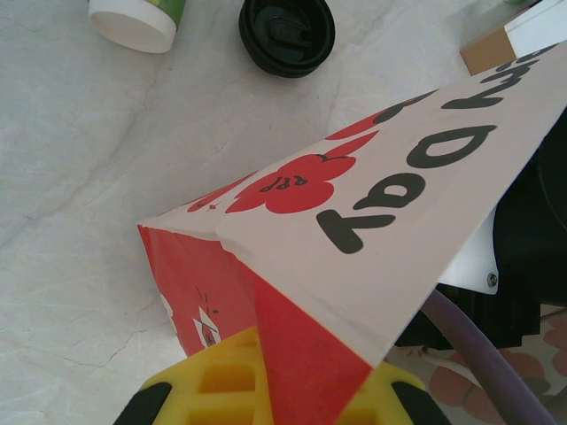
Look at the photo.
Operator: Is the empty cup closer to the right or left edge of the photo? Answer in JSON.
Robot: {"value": "left"}
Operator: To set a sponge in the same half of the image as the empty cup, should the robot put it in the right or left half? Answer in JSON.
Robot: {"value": "left"}
